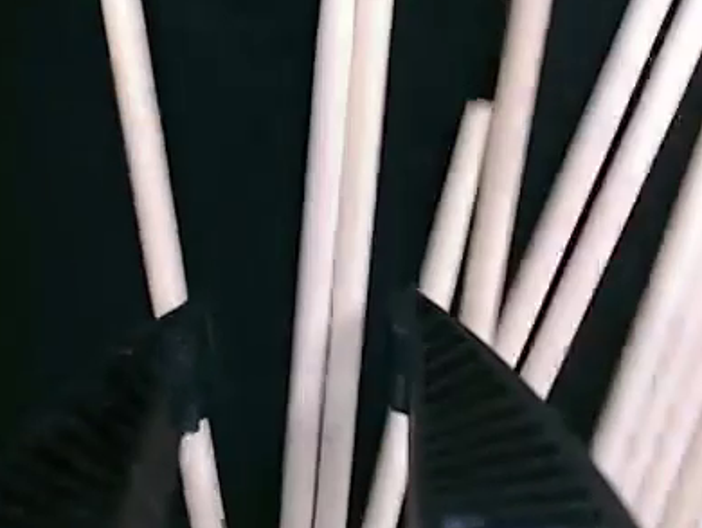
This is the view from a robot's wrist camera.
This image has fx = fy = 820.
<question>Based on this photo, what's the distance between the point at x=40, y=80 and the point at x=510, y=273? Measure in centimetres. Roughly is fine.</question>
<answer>8</answer>
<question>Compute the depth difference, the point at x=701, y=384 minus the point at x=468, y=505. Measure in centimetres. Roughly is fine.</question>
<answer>6</answer>
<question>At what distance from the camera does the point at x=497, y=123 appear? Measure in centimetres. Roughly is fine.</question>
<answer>13</answer>
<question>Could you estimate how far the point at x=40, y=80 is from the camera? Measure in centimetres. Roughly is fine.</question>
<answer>12</answer>
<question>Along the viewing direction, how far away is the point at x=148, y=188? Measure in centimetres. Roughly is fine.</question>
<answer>13</answer>
